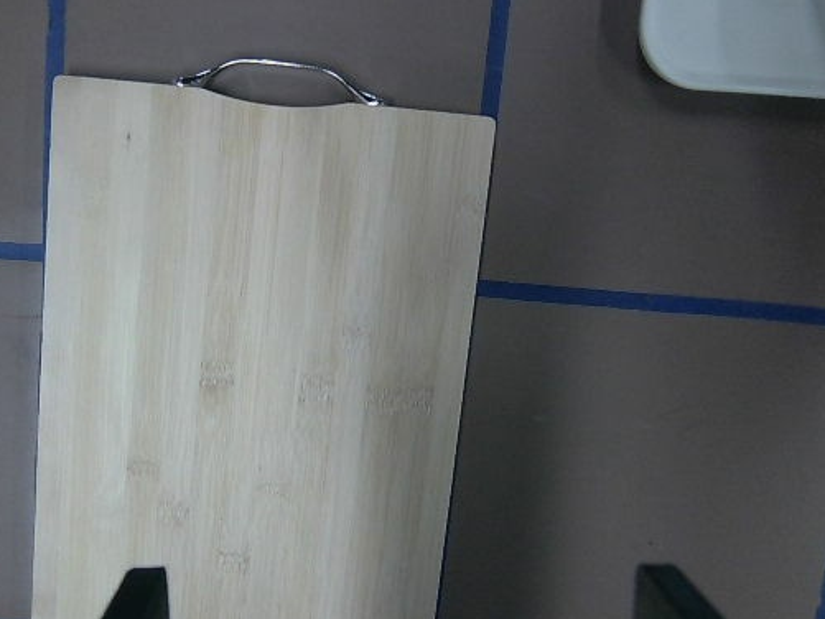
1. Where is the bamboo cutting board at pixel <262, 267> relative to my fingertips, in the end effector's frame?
Left: 5.6 cm, up: 5.2 cm, forward: 27.9 cm
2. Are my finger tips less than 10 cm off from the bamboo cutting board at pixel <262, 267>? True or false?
False
